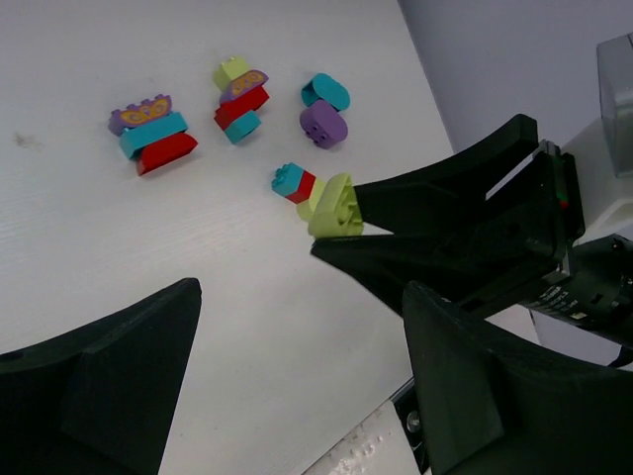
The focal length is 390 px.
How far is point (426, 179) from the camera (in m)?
0.218
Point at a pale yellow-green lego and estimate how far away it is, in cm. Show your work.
Location: (337, 218)
Opposite edges: (332, 178), (335, 235)
Size in pixels = sqrt((335 - 332)**2 + (235 - 178)**2) = 57 px
Physical size ~ 3.3 cm
Depth = focal length * physical size / size in pixels = 390 * 3.3 / 57 = 22.6 cm
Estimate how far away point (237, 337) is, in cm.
42.9
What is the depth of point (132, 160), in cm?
39.6
